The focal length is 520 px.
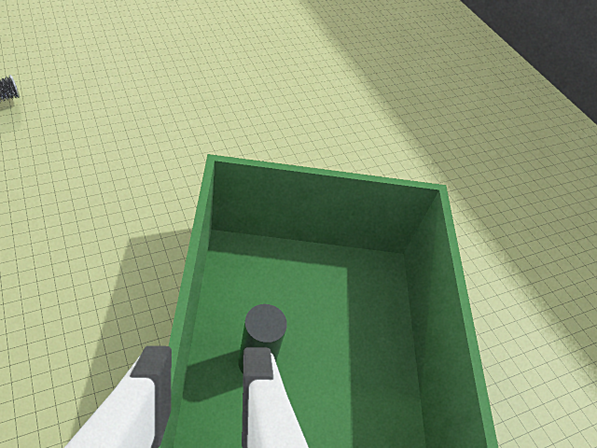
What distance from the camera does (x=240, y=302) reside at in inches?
13.10

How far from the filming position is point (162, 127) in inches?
16.76

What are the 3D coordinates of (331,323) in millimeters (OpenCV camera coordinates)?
(21, 64, 335)

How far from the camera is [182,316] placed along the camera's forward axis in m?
0.24

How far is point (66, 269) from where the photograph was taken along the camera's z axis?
330 millimetres

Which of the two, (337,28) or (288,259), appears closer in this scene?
(288,259)

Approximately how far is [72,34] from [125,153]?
0.571 feet

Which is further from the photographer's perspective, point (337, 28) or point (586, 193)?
point (337, 28)

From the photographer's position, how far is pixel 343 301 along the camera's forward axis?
0.35 meters

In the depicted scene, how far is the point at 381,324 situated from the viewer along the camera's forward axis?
1.117 feet

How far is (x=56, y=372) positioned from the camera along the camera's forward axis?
0.29 m

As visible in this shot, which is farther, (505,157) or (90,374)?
(505,157)

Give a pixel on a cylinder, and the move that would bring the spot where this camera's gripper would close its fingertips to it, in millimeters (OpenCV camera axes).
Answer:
(263,330), offset (8, 11, 122)

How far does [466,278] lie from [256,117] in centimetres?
21.8

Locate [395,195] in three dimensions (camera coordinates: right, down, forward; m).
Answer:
(0.061, -0.018, 0.331)

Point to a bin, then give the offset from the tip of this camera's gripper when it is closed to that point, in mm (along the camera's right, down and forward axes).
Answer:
[340,305], offset (54, 10, 199)

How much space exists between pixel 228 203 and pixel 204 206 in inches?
2.15

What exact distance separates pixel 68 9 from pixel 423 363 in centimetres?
47.3

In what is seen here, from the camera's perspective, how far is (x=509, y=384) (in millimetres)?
333
